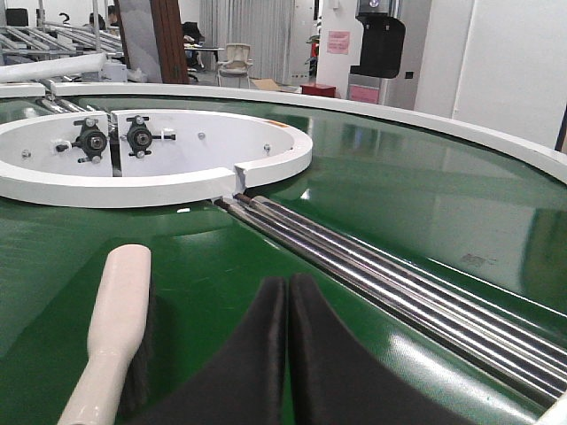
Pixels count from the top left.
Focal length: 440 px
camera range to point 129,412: 11.9 inches
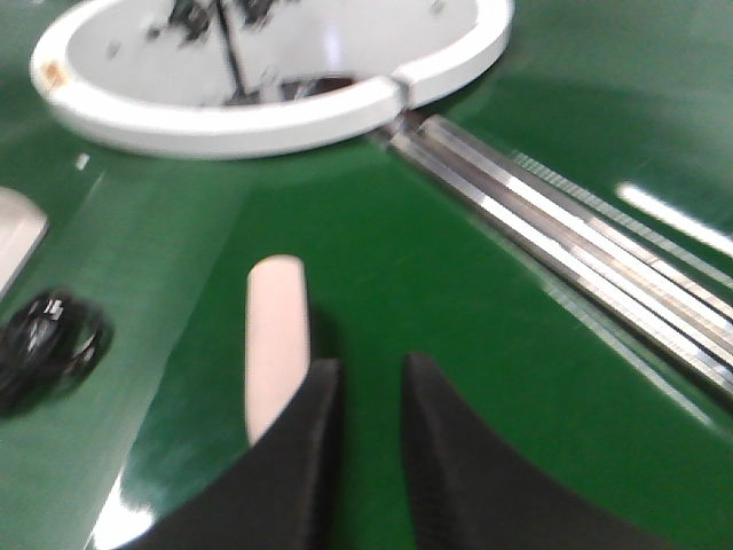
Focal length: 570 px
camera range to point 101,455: 14.4 inches
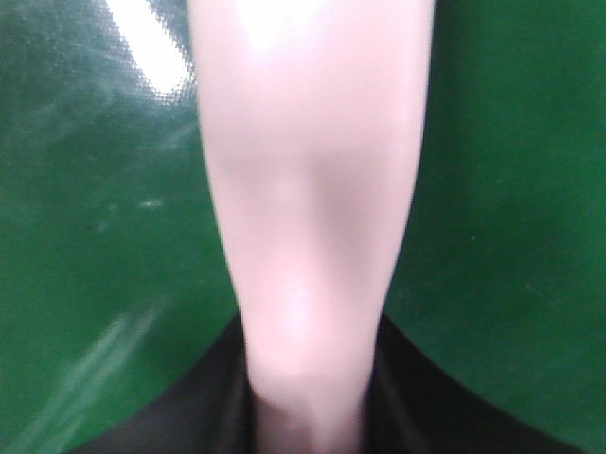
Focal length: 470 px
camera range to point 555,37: 5.3 inches
